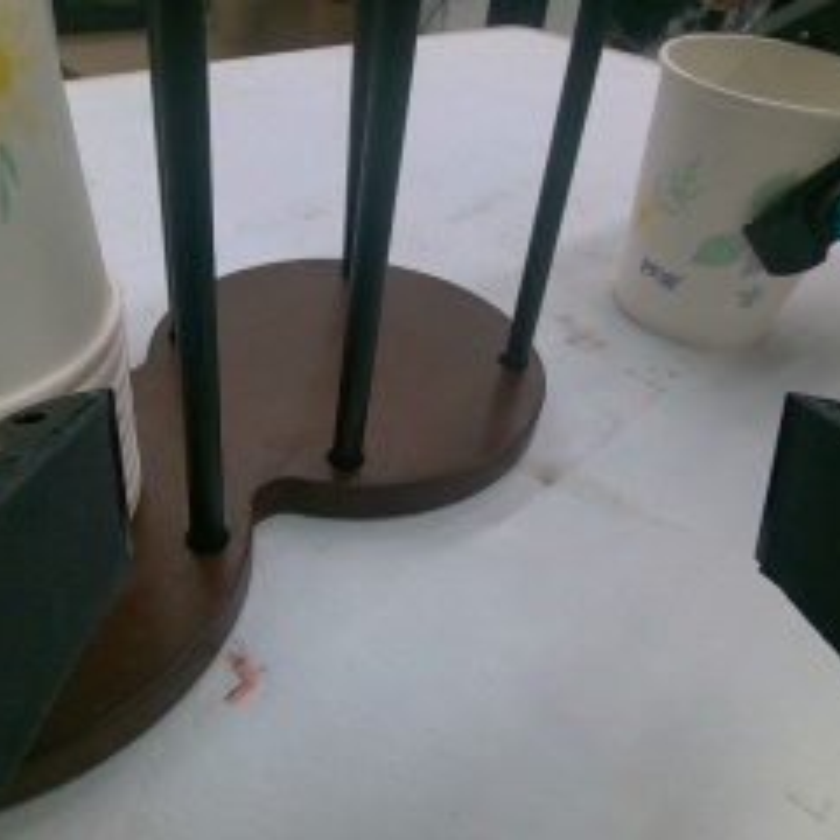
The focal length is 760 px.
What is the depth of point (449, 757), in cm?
13.1
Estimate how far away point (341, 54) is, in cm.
52.0
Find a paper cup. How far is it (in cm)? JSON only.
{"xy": [768, 103], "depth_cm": 20.0}
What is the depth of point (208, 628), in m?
0.138
